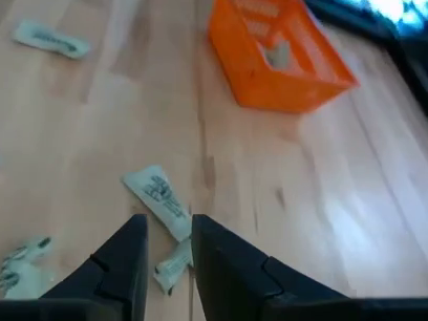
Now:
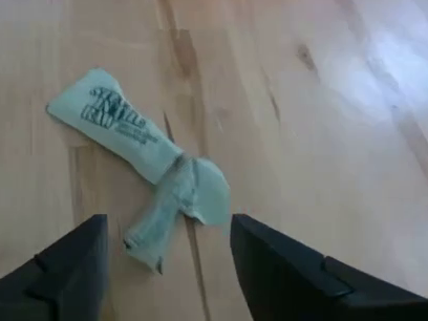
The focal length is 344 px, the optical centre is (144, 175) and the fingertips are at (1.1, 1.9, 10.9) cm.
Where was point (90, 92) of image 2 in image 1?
[151, 178]
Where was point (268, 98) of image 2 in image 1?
[252, 214]
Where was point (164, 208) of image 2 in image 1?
[183, 256]
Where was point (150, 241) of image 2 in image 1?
[171, 272]
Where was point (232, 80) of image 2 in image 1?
[233, 196]
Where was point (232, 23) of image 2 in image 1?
[240, 161]
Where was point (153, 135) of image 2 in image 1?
[184, 214]
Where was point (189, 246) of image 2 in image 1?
[188, 287]
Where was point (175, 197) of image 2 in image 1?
[190, 253]
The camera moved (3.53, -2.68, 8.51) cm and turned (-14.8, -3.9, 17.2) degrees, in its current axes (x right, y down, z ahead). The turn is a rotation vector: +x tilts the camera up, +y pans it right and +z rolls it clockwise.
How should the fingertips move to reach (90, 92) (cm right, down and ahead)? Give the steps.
In image 1: (151, 178)
Lens distortion: small
With the camera's turn undone = (151, 178) rotated by (14.8, 3.9, -17.2) degrees = (162, 83)
Parallax in x = 162 - 90 = 72 px
Pixels from centre = 162 - 144 = 18 px
Depth = (focal length * move right - pixels from centre * move ahead) / parallax = (344 * 3.53 - 18 * 8.51) / 72 = (1214.32 - 153.18) / 72 = 1061.14 / 72 = 14.7 cm
Right of the camera = (x - centre x) * depth / focal length = (90 - 144) * 14.7 / 344 = -2.3 cm
Down from the camera = (y - centre y) * depth / focal length = (92 - 175) * 14.7 / 344 = -3.5 cm
Offset = (right, down, depth) - fingertips = (-2.3, -3.5, 14.7) - (1.1, 1.9, 10.9) = (-3.4, -5.4, 3.8) cm
Between the fingers? no
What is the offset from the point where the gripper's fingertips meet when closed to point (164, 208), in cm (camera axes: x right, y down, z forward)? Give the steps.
In image 1: (183, 256)
Lens distortion: small
With the camera's turn undone = (183, 256) rotated by (14.8, 3.9, -17.2) degrees = (214, 149)
Parallax in y = 149 - 208 = -59 px
Pixels from centre = 149 - 175 = -26 px
Depth = (focal length * move down - pixels from centre * move ahead) / parallax = (344 * (-2.68) - (-26) * 8.51) / (-59) = (-921.92 - (-221.26)) / (-59) = -700.66 / (-59) = 11.9 cm
Right of the camera = (x - centre x) * depth / focal length = (164 - 144) * 11.9 / 344 = 0.7 cm
Down from the camera = (y - centre y) * depth / focal length = (208 - 175) * 11.9 / 344 = 1.1 cm
Offset = (right, down, depth) - fingertips = (0.7, 1.1, 11.9) - (1.1, 1.9, 10.9) = (-0.4, -0.8, 1.0) cm
Between the fingers? maybe
